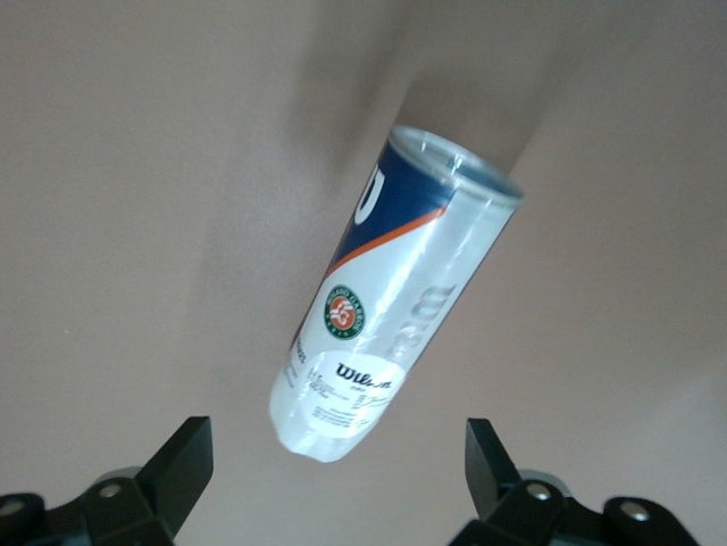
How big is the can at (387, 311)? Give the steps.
Physical size: about 21.3 cm
Edge pixels: (318, 460), (464, 149)
Apparent size = sqrt((464 - 318)^2 + (460 - 149)^2) = 344 px
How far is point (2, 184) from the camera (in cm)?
27.3
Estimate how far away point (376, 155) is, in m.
0.259
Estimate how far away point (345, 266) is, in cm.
22.7
